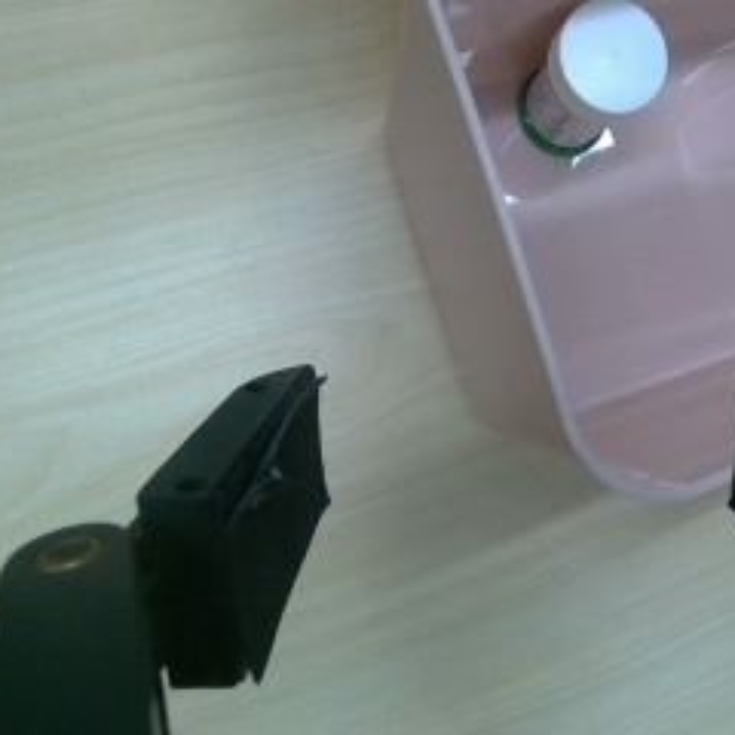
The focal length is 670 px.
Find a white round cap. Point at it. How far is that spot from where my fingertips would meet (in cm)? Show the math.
Where the fingertips would meet: pixel (522, 411), depth ~ 11.4 cm
White round cap: pixel (607, 62), depth ~ 22.7 cm
Ahead = object depth - fingertip depth = 22.7 - 11.4 = 11.3 cm
Right of the fingertips ~ 3.9 cm
Down from the fingertips ~ -11.2 cm
Straight-line distance = sqrt(ahead**2 + right**2 + down**2) = sqrt(11.3**2 + 3.9**2 + (-11.2)**2) = 16.4 cm
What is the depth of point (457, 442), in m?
0.271
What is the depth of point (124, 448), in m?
0.245
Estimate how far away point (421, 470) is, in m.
0.268
